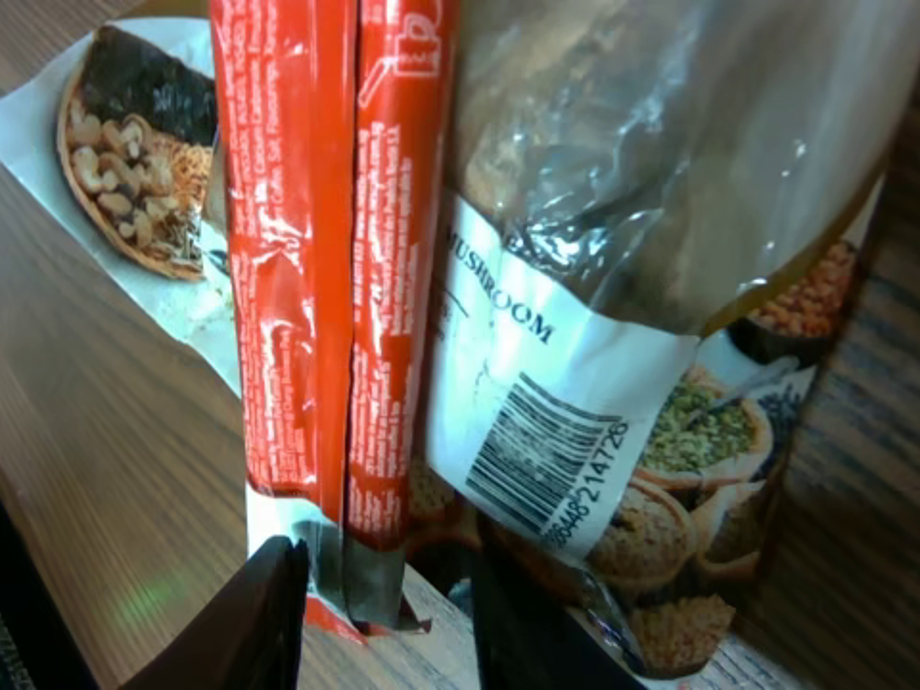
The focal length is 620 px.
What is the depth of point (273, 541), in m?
0.089
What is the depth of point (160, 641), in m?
0.212
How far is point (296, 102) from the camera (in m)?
0.063
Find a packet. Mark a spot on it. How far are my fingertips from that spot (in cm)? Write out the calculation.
Where the fingertips would meet: pixel (392, 570), depth ≈ 9.5 cm
Packet: pixel (677, 123), depth ≈ 5.5 cm
Ahead = object depth - fingertip depth = 5.5 - 9.5 = -4.0 cm
Right of the fingertips ≈ 2.5 cm
Down from the fingertips ≈ -5.4 cm
Straight-line distance = sqrt(ahead^2 + right^2 + down^2) = sqrt((-4.0)^2 + 2.5^2 + (-5.4)^2) = 7.2 cm
